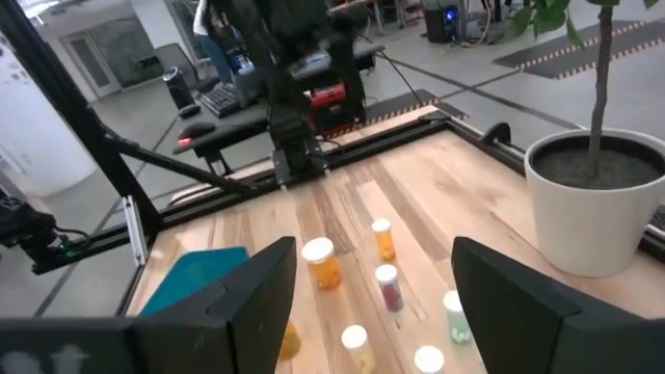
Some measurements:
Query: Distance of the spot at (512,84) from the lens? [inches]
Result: 128.3 inches or so.
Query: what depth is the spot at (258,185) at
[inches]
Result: Maybe 31.3 inches.
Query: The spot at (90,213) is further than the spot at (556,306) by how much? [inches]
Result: The spot at (90,213) is 118.4 inches farther back.
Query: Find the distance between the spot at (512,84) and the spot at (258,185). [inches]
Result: Estimated: 127.9 inches.
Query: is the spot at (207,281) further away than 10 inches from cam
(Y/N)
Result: Y
